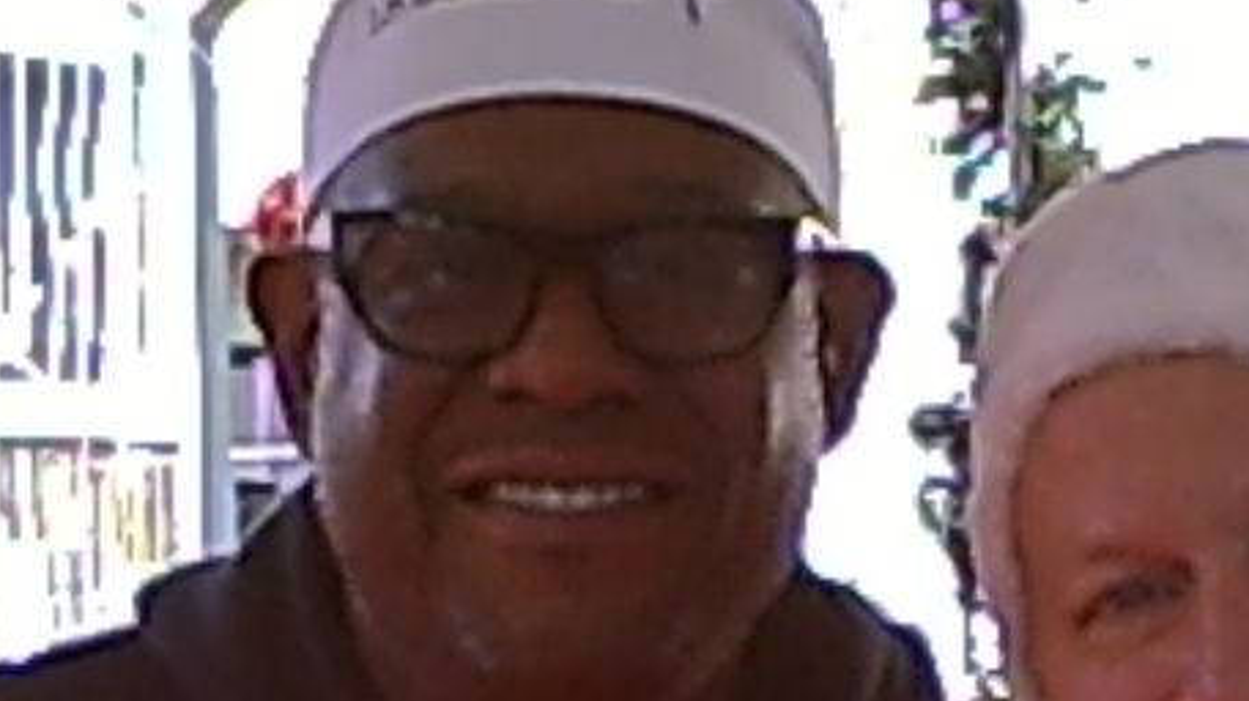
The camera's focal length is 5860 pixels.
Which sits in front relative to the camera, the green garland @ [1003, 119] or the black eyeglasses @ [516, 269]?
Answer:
black eyeglasses
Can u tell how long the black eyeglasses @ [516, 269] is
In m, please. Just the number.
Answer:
0.149
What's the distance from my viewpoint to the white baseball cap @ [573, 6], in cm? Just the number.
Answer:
190.4
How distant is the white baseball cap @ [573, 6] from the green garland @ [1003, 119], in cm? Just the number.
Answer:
193.7
